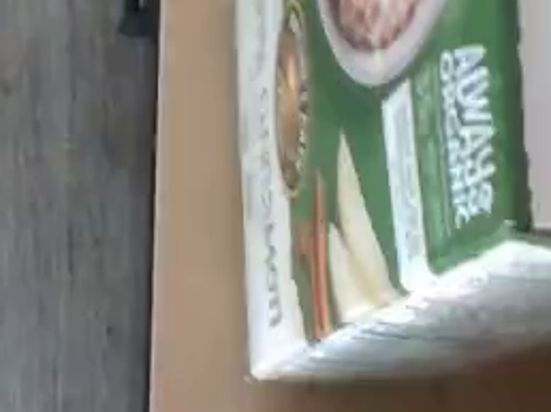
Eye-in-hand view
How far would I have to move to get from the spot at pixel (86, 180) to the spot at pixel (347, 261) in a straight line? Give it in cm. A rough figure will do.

22

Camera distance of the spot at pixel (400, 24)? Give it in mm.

245

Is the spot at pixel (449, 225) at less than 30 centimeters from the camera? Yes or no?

yes

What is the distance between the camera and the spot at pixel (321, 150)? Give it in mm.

297

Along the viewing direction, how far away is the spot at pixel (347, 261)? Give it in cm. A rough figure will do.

28

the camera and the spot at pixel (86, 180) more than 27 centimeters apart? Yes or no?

yes

